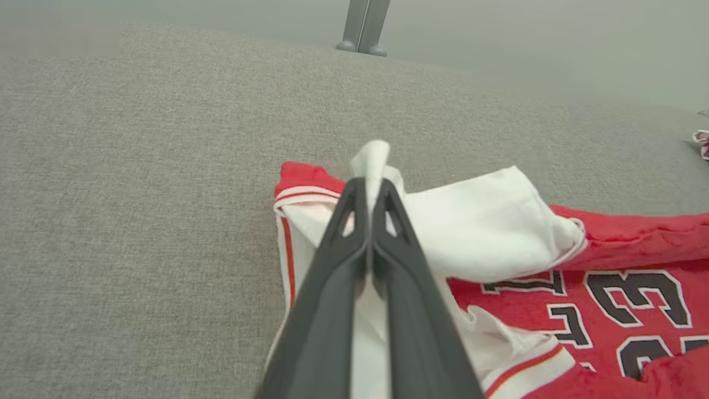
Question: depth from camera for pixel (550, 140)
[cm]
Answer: 35.7 cm

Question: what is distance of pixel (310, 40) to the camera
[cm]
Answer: 69.3 cm

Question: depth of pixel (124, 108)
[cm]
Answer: 26.4 cm

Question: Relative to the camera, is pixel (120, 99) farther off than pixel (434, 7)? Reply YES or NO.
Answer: NO

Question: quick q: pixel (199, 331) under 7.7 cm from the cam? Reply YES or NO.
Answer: NO

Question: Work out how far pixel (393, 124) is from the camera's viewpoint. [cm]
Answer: 31.5 cm

